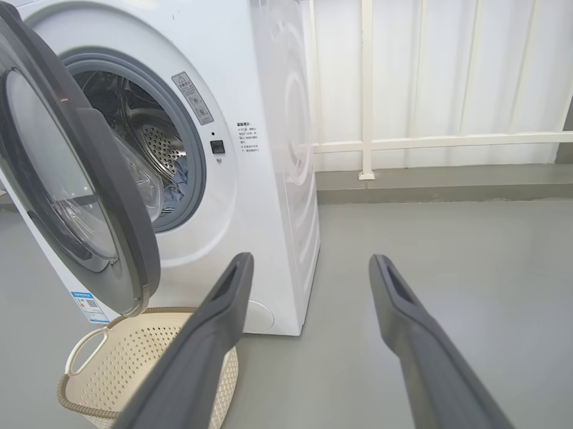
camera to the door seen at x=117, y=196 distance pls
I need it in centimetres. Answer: From the lens, the door seen at x=117, y=196 is about 29.6 cm away.
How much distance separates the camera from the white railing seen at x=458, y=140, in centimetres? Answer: The range from the camera to the white railing seen at x=458, y=140 is 114.6 cm.
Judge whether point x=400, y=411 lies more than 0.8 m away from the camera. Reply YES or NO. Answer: NO
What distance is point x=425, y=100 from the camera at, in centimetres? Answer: The depth of point x=425, y=100 is 113.5 cm.
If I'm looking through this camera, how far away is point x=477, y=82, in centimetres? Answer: Along the camera's viewing axis, point x=477, y=82 is 107.3 cm out.
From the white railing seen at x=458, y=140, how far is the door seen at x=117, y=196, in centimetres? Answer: A straight line from the white railing seen at x=458, y=140 to the door seen at x=117, y=196 would be 124.7 cm long.
